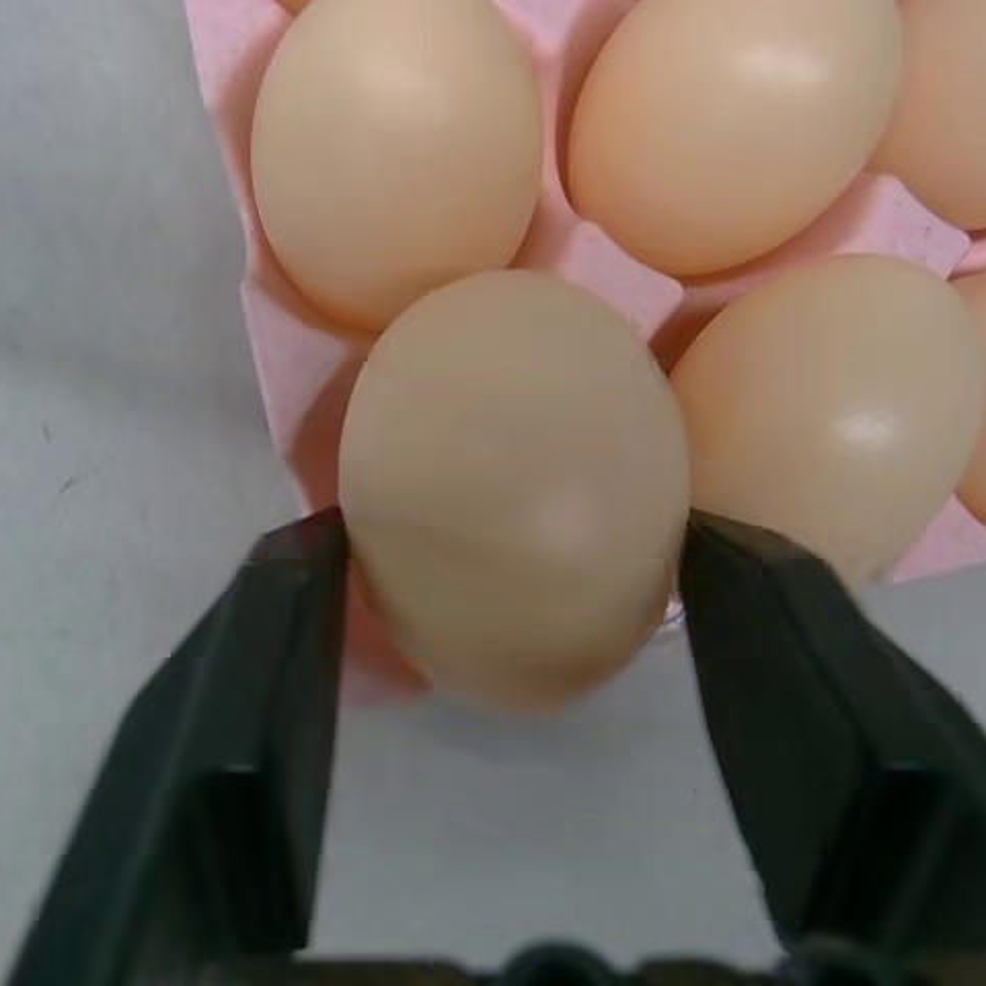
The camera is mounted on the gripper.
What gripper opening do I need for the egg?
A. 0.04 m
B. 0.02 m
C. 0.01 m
A
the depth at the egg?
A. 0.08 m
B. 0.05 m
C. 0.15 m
A
